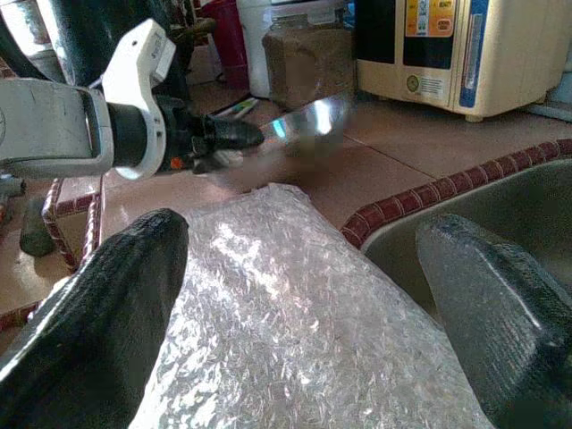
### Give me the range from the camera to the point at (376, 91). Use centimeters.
around 50.7 cm

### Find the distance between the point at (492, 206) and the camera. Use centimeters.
around 33.2 cm

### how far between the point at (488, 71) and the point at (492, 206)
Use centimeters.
around 13.7 cm

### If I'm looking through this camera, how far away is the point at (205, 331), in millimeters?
around 157 mm

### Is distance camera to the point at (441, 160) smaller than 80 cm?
yes

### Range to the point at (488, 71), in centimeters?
around 35.2 cm

